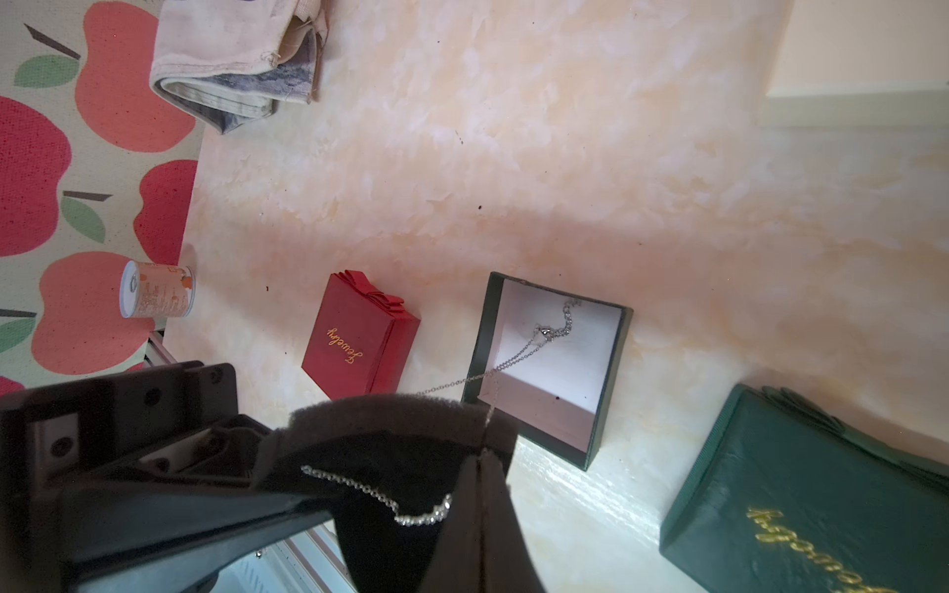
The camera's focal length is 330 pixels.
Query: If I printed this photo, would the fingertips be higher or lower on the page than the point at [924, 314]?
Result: lower
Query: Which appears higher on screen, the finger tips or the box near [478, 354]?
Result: the box near [478, 354]
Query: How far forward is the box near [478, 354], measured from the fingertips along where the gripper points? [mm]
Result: 109
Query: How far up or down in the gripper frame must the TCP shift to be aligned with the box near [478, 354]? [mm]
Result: 42 down
